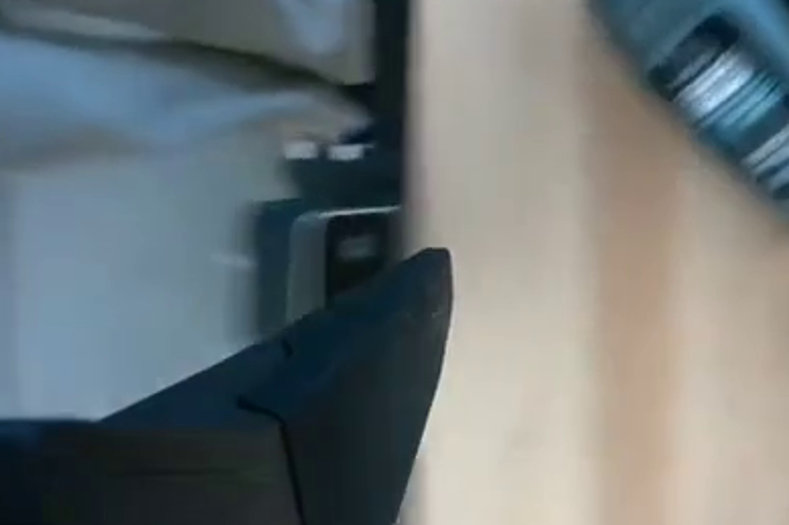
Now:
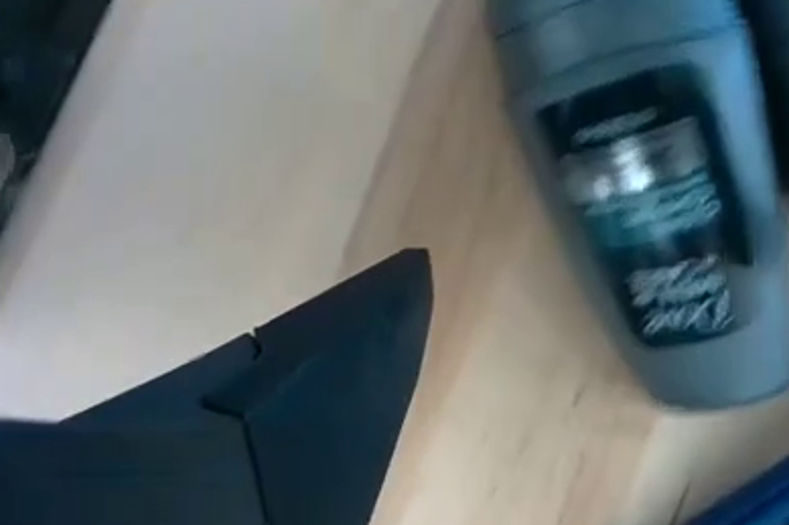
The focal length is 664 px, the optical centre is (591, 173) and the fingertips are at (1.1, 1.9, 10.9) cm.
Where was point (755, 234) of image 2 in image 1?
out of view
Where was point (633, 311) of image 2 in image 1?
[757, 180]
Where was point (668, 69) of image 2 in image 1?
[710, 19]
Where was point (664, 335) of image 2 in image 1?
[782, 189]
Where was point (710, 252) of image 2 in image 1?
out of view
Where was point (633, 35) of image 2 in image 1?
[682, 8]
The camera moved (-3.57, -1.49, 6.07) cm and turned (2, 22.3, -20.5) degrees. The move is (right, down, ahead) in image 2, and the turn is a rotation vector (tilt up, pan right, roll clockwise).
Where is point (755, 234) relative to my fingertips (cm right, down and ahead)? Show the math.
In image 1: out of view, so can't triangulate
Estimated depth ≈ 11.6 cm
Right of the camera = (x − centre x) × depth ÷ focal length = (755 − 591) × 11.6 ÷ 664 = 2.9 cm
Down from the camera = (y − centre y) × depth ÷ focal length = (234 − 173) × 11.6 ÷ 664 = 1.1 cm
Offset = (right, down, depth) − fingertips = (2.9, 1.1, 11.6) − (1.1, 1.9, 10.9) = (1.8, -0.8, 0.7) cm
Between the fingers? maybe
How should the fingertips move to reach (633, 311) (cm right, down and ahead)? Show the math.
In image 1: (757, 180)
Lens distortion: small
Without the rotation = (757, 180) rotated by (-2, -22.3, 20.5) degrees = (483, 214)
Parallax in x = 483 − 633 = -150 px
Pixels from centre = 483 − 591 = -108 px
Depth = (focal length × move right − pixels from centre × move ahead) ÷ parallax = (664 × (-3.57) − (-108) × 6.07) ÷ (-150) = (-2370.48 − (-655.56)) ÷ (-150) = -1714.92 ÷ (-150) = 11.4 cm
Right of the camera = (x − centre x) × depth ÷ focal length = (633 − 591) × 11.4 ÷ 664 = 0.7 cm
Down from the camera = (y − centre y) × depth ÷ focal length = (311 − 173) × 11.4 ÷ 664 = 2.4 cm
Offset = (right, down, depth) − fingertips = (0.7, 2.4, 11.4) − (1.1, 1.9, 10.9) = (-0.4, 0.5, 0.5) cm
Between the fingers? yes
